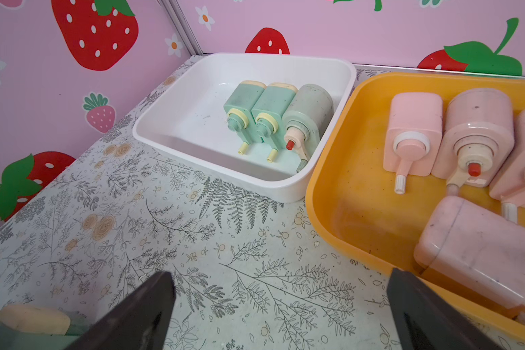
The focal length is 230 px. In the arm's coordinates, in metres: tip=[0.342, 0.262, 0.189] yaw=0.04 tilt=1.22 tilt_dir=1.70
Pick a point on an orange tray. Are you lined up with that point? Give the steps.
Orange tray: pixel (331, 168)
Spot straight below the gripper: (323, 341)
Offset right in the image ~ 0.033 m
Offset up in the image ~ 0.152 m
Image right, in the arm's axes = (cos(yaw), sin(yaw)) = (cos(0.04), sin(0.04)) = (0.999, 0.040)
Image up, in the arm's axes = (-sin(yaw), cos(yaw)) = (-0.040, 0.999)
Move = offset right * image right + offset up * image up = 0.033 * (0.999, 0.040) + 0.152 * (-0.040, 0.999) = (0.027, 0.153) m
Target = tip + move = (0.342, 0.262) + (0.027, 0.153) = (0.369, 0.415) m
Distance to move = sqrt(0.027**2 + 0.153**2) = 0.155 m
Lined up (within 0.02 m)? 0.155 >= 0.02, so no
